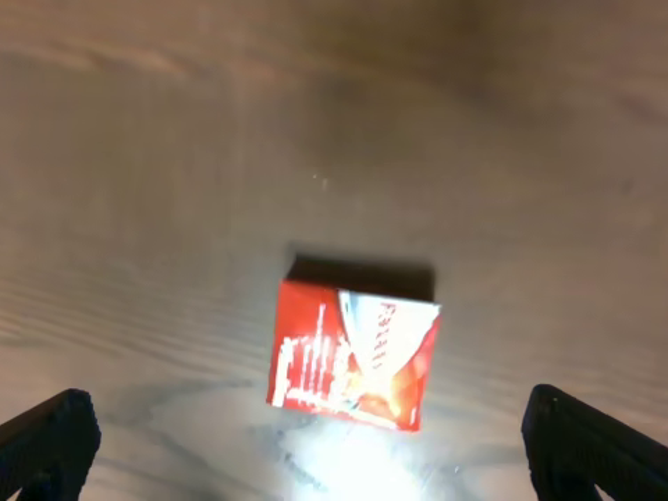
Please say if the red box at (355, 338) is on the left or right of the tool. Right, as far as I can tell.
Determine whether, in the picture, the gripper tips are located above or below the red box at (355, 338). In the picture, the gripper tips are below the red box at (355, 338).
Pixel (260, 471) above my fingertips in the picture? No.
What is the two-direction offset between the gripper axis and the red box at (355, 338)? It's 3.1 cm to the right and 7.6 cm down in the gripper's frame.
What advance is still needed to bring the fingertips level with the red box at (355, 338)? Looks like 12.5 cm.
